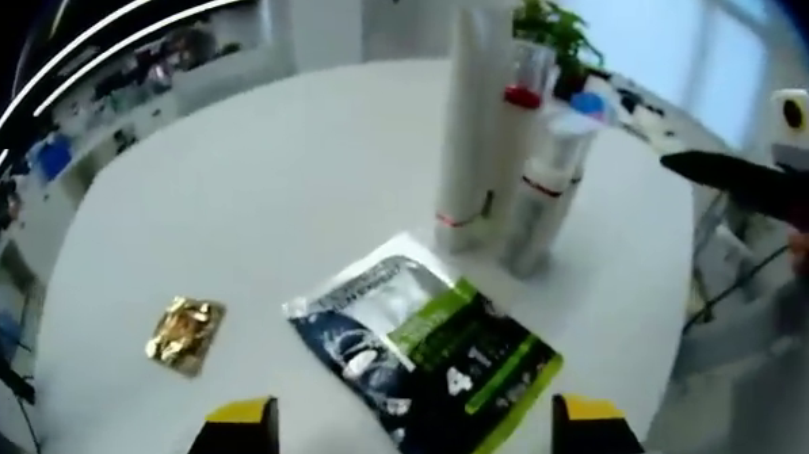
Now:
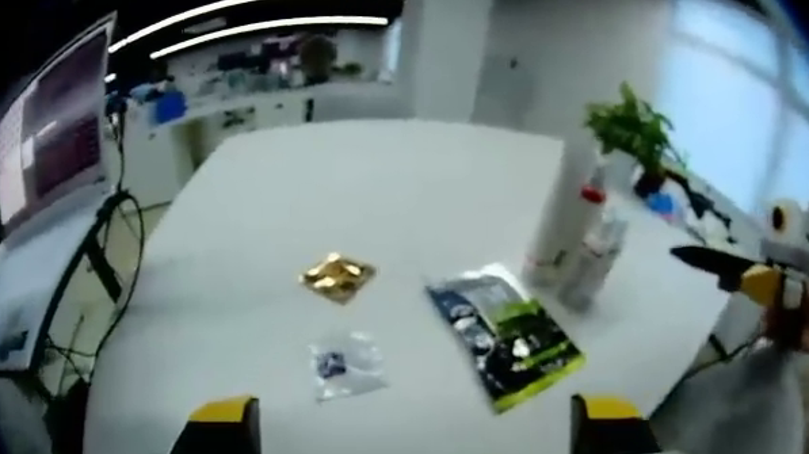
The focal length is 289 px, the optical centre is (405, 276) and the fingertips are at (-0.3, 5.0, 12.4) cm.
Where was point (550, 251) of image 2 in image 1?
[472, 202]
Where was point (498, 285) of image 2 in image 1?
[401, 272]
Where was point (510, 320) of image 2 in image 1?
[433, 333]
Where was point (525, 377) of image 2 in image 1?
[476, 428]
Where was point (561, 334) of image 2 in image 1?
[516, 325]
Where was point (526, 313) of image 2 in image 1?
[457, 311]
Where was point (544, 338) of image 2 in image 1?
[494, 346]
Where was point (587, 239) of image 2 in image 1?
[530, 170]
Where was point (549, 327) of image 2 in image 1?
[495, 319]
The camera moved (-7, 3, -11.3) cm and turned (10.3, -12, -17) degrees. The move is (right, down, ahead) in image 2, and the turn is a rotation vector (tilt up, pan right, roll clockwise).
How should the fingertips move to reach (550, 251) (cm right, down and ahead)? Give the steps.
Match in image 1: (472, 202)
Lens distortion: small
Corrected for the turn = (472, 202) rotated by (-10.3, 12, 17) degrees = (549, 284)
Disparity in y = 284 - 251 = 33 px
Pixels from centre = 284 - 276 = 8 px
Depth = (focal length * move down - pixels from centre * move ahead) / disparity = (289 * 3 - 8 * (-11.3)) / 33 = (867 - (-90.4)) / 33 = 957.4 / 33 = 29.0 cm
Right of the camera: about 16.1 cm
Down from the camera: about -2.8 cm
From the fingertips = (right, down, depth) - fingertips = (16.1, -2.8, 29.0) - (-0.3, 5.0, 12.4) = (16.4, -7.8, 16.6) cm
Between the fingers? no
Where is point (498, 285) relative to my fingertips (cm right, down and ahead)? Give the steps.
Match in image 1: (401, 272)
Lens distortion: small
Corrected for the turn = (401, 272) rotated by (-10.3, 12, 17) degrees = (455, 332)
Disparity in y = 332 - 285 = 47 px
Pixels from centre = 332 - 276 = 56 px
Depth = (focal length * move down - pixels from centre * move ahead) / disparity = (289 * 3 - 56 * (-11.3)) / 47 = (867 - (-632.8)) / 47 = 1499.8 / 47 = 31.9 cm
Right of the camera: about 10.6 cm
Down from the camera: about 1.0 cm
From the fingertips = (right, down, depth) - fingertips = (10.6, 1.0, 31.9) - (-0.3, 5.0, 12.4) = (10.9, -4.0, 19.5) cm
Between the fingers? no
